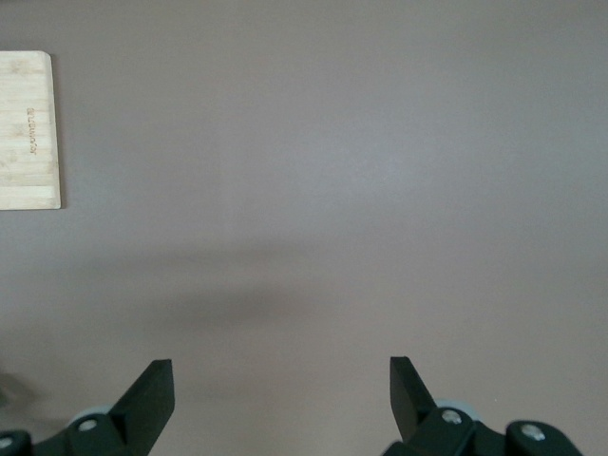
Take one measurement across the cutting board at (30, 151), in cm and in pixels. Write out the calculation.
Actual size ≈ 23.7 cm
Opposite edges: (30, 51), (30, 208)
Size in pixels = 208 - 51 = 157 px
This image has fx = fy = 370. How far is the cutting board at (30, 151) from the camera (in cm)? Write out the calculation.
Distance = focal length · actual size / size in pixels = 370 · 23.7 / 157 = 55.9 cm
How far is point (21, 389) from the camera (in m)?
0.597
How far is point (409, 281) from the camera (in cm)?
58.8
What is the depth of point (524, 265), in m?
0.586
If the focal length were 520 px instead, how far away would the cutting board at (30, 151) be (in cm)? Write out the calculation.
Distance = focal length · actual size / size in pixels = 520 · 23.7 / 157 = 78.5 cm
